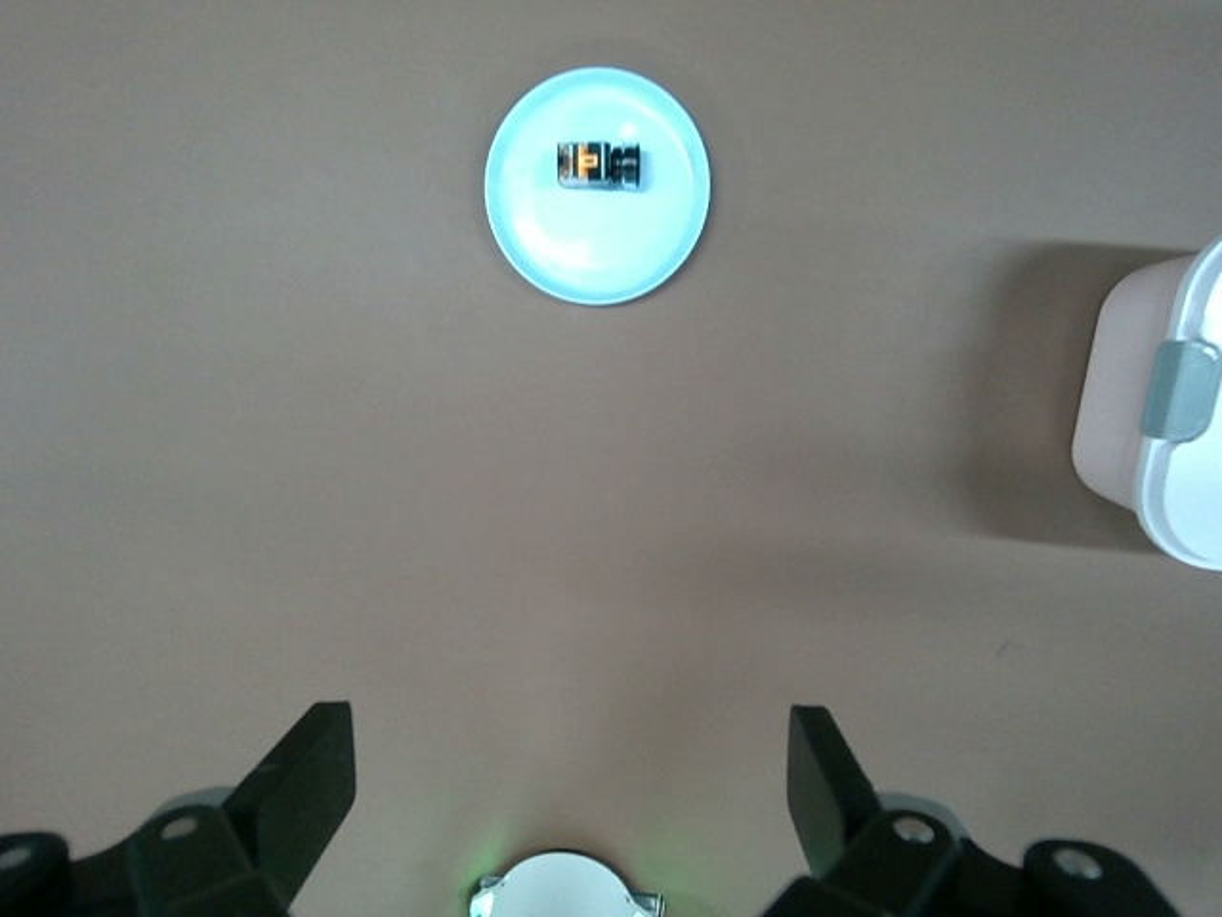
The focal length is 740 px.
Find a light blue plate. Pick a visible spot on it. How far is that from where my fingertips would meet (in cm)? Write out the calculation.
Where the fingertips would meet: at (570, 746), depth ≈ 16.4 cm
Light blue plate: at (587, 247), depth ≈ 62.4 cm
Forward = object depth - fingertip depth = 62.4 - 16.4 = 46.0 cm
Right of the fingertips ≈ -1.5 cm
Down from the fingertips ≈ -24.7 cm
Total distance = √(forward² + right² + down²) = √(46.0² + (-1.5)² + (-24.7)²) = 52.2 cm
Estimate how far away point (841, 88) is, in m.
0.600
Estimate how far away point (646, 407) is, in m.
0.654
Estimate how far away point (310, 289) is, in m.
0.649
